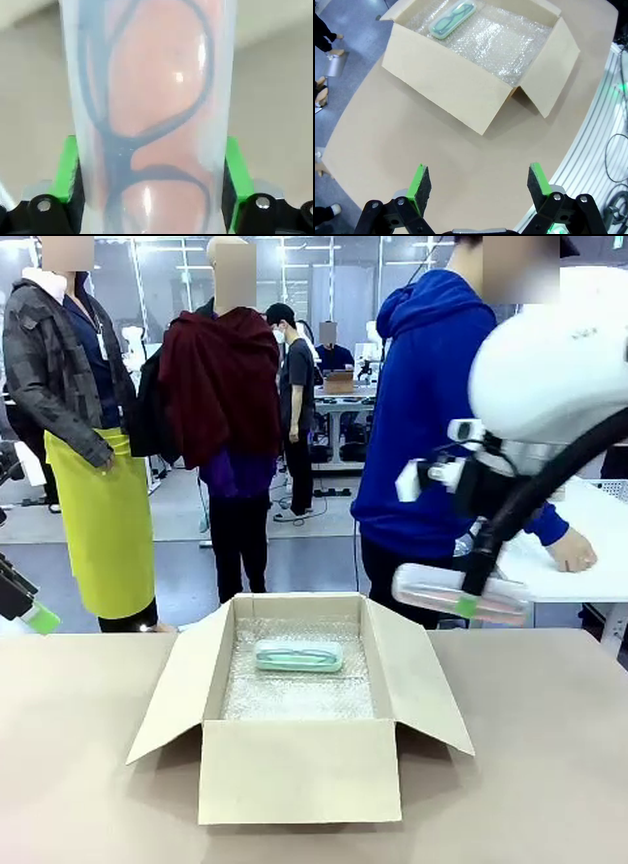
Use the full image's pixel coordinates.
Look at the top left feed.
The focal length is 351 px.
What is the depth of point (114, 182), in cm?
12.7
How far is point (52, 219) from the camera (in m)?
0.09
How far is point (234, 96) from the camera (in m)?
0.42
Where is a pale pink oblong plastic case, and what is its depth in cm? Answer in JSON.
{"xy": [148, 72], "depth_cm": 11.8}
